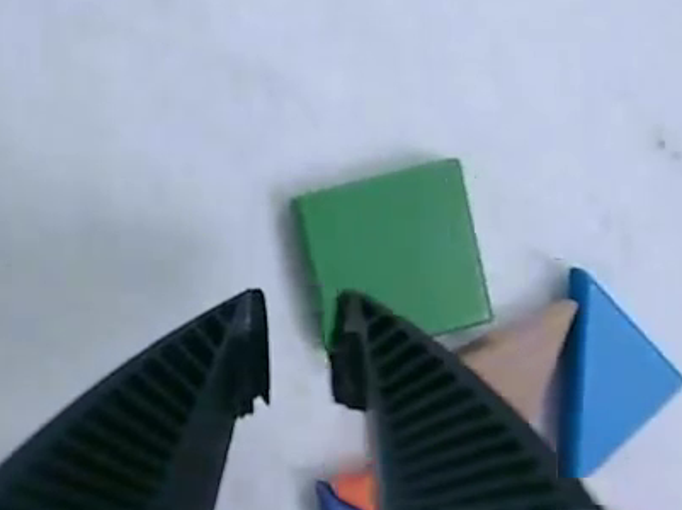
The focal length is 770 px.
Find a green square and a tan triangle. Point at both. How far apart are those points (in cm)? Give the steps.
Green square: at (392, 238), depth ≈ 16.7 cm
Tan triangle: at (512, 357), depth ≈ 17.2 cm
Offset across the image ≈ 3.8 cm
Depth offset = 17.2 − 16.7 = 0.5 cm
Distance = √(offset across the image² + depth offset²) = √(3.8² + 0.5²) = 3.8 cm
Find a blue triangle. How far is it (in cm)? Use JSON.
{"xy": [618, 376], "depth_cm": 17.2}
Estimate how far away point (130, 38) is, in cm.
16.9
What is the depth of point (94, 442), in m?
0.10
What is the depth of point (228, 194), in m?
0.17
